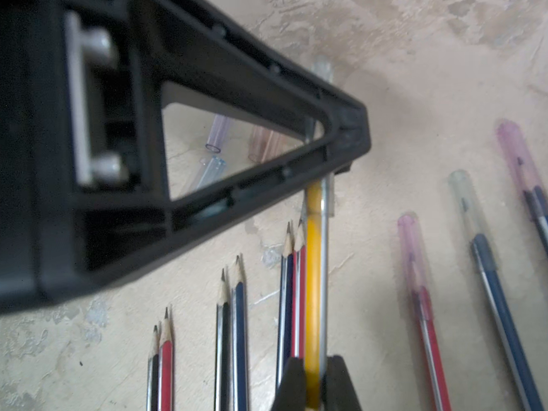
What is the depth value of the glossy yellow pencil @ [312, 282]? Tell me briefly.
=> It's 0.088 metres away.
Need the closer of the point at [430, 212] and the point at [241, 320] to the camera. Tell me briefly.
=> The point at [430, 212], by the look of it.
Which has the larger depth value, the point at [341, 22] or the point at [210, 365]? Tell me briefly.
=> The point at [341, 22] is deeper.
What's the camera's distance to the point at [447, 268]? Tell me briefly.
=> Roughly 0.125 metres.
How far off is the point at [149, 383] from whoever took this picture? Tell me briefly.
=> Maybe 0.170 metres.
